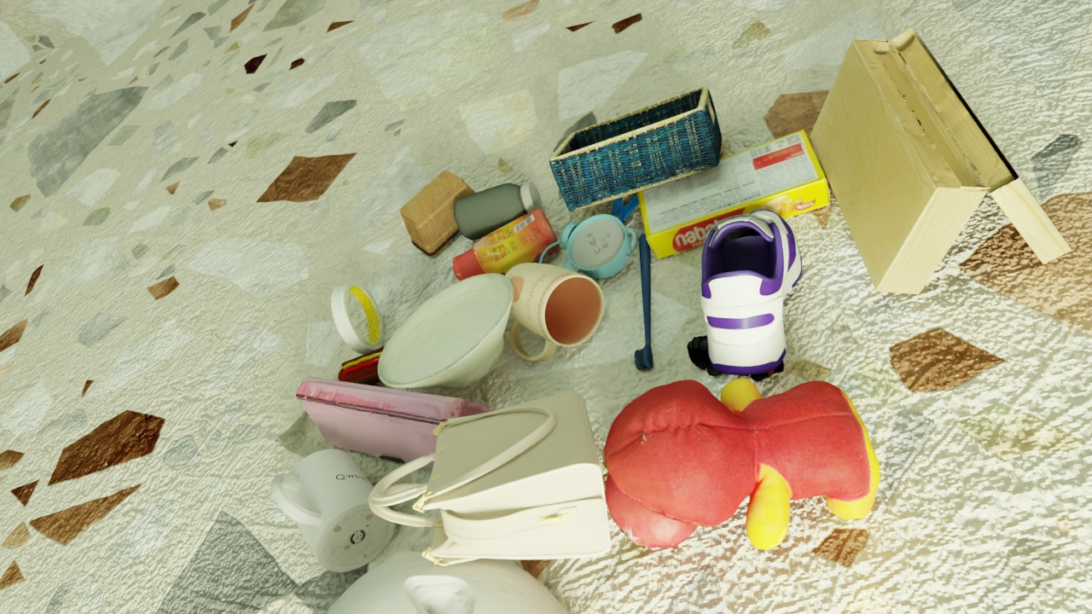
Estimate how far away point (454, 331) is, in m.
0.837
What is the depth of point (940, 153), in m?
0.686
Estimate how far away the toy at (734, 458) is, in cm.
62.9
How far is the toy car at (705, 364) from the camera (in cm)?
75.5
